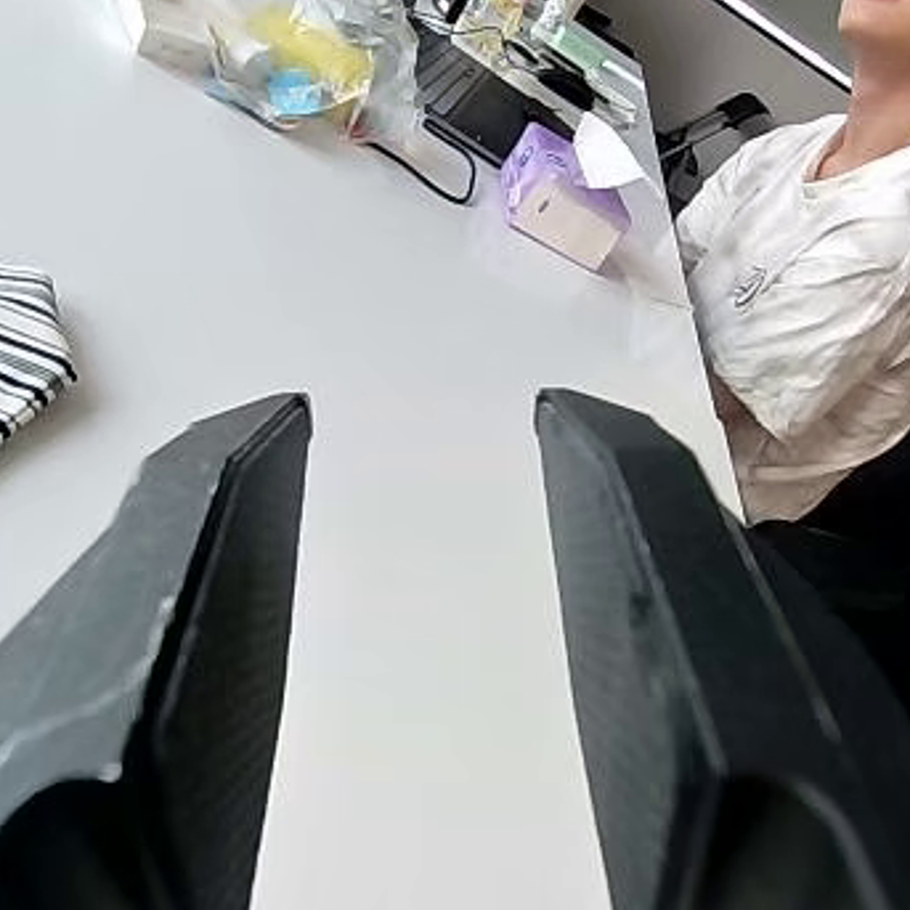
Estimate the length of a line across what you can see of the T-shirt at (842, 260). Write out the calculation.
True size ≈ 36.3 cm
Opposite edges: (810, 123), (886, 446)
Size in the image = √((886 - 810)² + (446 - 123)²) = 332 px
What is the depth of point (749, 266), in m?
0.848
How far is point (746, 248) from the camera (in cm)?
86.5
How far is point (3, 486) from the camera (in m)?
0.274
